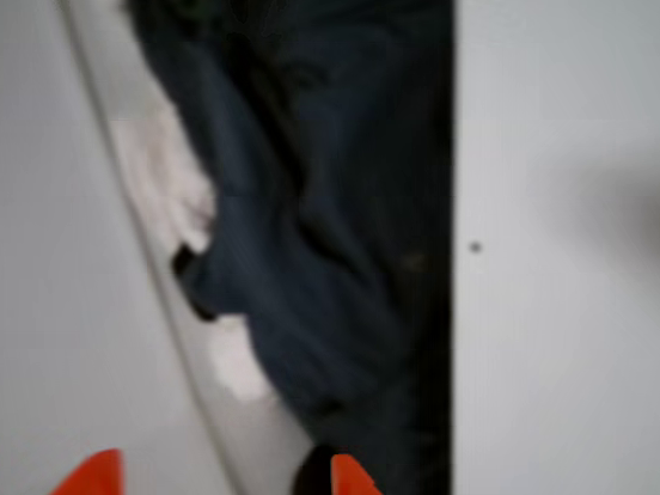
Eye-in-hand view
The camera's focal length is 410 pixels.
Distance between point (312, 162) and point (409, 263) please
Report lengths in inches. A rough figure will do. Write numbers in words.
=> Six inches
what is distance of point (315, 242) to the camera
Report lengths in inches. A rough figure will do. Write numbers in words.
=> Twenty-one inches
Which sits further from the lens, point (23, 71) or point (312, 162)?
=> Point (23, 71)
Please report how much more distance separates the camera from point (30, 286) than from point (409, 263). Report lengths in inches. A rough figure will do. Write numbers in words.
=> Thirty-one inches
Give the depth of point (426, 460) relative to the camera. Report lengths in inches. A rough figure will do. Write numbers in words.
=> Twenty-six inches
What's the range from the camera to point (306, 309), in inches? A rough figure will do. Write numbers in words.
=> Twenty-four inches
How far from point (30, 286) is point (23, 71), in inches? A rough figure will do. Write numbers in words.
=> Twenty-six inches
